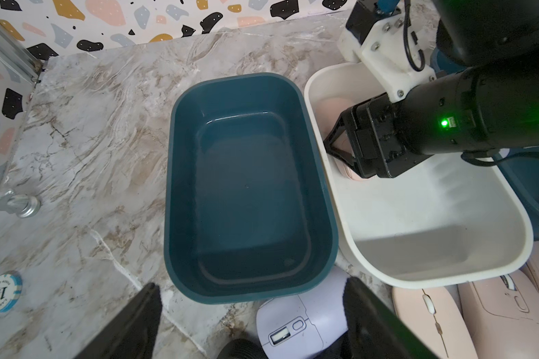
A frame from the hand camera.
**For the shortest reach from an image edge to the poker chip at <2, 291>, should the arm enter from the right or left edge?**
left

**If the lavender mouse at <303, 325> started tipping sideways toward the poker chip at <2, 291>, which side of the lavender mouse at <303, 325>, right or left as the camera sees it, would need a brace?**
left

